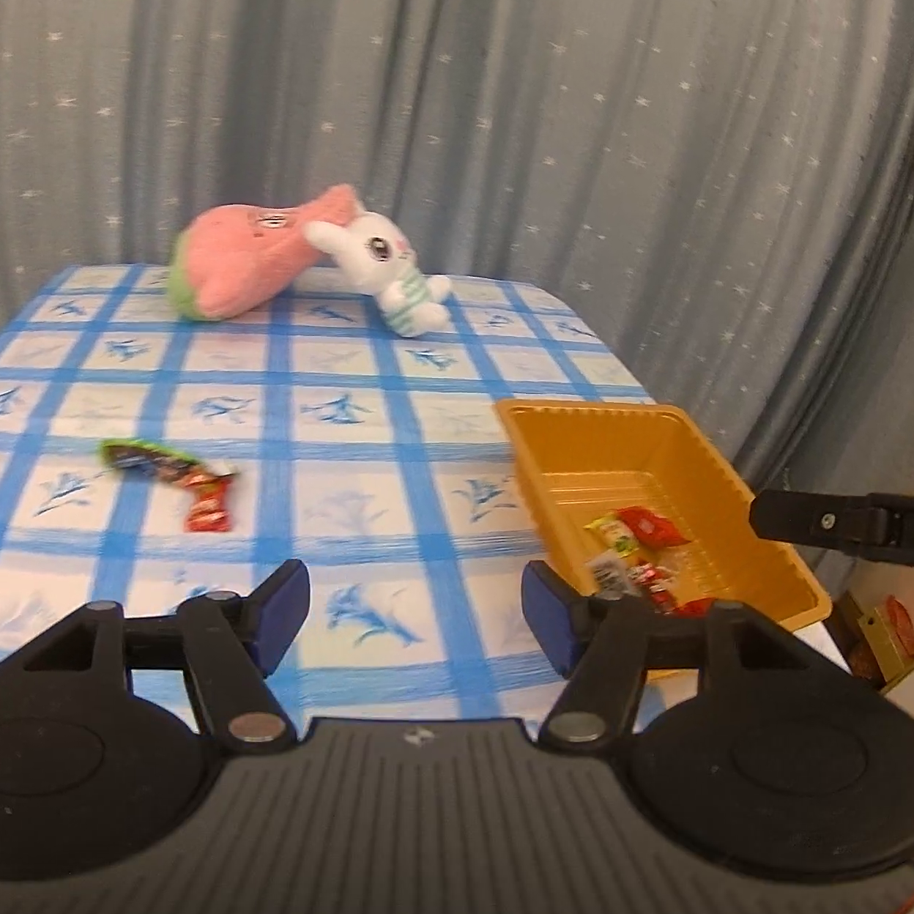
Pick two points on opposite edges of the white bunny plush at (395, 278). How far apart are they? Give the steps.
True size ≈ 16.5 cm
Opposite edges: (344, 225), (444, 330)
Apparent size = √((444 - 344)² + (330 - 225)²) = 145 px
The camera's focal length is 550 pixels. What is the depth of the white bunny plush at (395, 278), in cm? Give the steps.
Depth = focal length · true size / apparent size = 550 · 16.5 / 145 = 62.6 cm
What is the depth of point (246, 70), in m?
0.661
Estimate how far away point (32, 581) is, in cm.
30.0
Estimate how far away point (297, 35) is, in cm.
63.9
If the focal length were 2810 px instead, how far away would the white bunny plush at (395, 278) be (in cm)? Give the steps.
Depth = focal length · true size / apparent size = 2810 · 16.5 / 145 = 319.8 cm
